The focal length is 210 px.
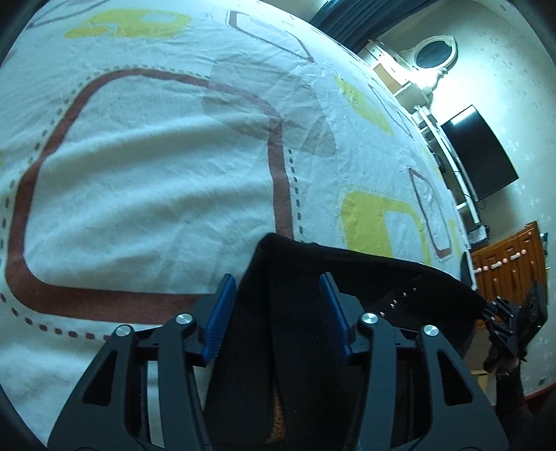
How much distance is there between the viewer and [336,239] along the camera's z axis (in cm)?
18.2

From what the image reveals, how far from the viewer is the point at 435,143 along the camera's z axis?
1.592 m

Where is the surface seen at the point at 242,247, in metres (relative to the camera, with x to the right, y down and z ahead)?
(-0.022, 0.014, 0.132)

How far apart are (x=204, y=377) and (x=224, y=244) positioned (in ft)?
0.264

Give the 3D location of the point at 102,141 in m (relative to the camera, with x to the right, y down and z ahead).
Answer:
(-0.118, -0.056, 0.100)

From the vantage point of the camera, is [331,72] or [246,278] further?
[331,72]

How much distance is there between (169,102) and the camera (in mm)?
141

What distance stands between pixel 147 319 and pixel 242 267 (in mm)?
64

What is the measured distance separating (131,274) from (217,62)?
247mm

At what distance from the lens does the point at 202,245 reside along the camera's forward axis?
0.118m

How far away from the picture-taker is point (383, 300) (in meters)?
0.174

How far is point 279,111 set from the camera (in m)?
0.215

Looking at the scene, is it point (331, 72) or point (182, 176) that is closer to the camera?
point (182, 176)

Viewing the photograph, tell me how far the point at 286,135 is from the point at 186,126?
3.96 inches

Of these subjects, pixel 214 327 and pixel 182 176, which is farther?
pixel 182 176

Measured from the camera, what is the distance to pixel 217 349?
74 mm

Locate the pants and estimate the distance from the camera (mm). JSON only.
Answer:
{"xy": [299, 330], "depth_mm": 129}

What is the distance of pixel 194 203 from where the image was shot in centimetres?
12.5
